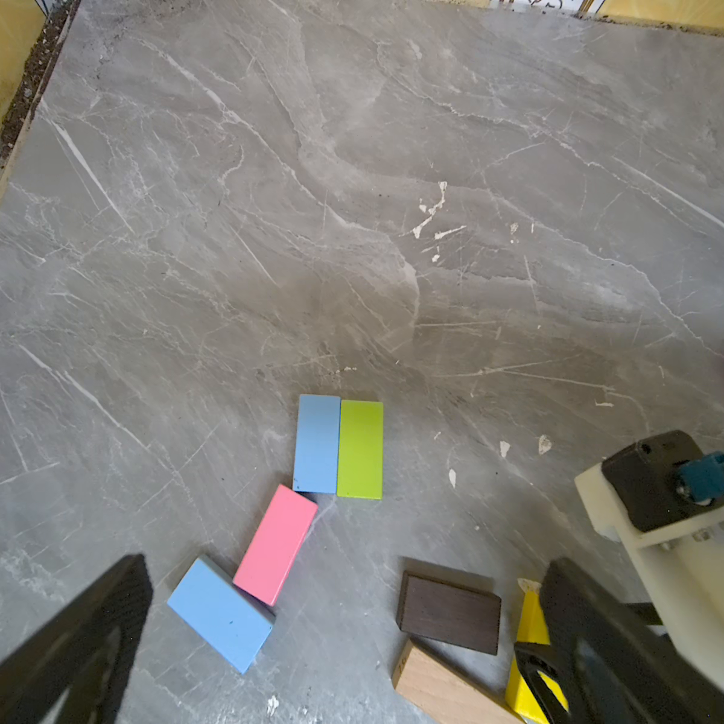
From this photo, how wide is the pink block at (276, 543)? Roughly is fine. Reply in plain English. A grasp on the pink block at (276, 543) requires a jaw opening of about 3 centimeters.
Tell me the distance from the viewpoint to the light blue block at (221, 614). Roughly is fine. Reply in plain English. The distance from the camera to the light blue block at (221, 614) is 24 centimeters.
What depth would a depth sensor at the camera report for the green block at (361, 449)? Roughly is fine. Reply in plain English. The green block at (361, 449) lies at roughly 27 centimeters from the camera.
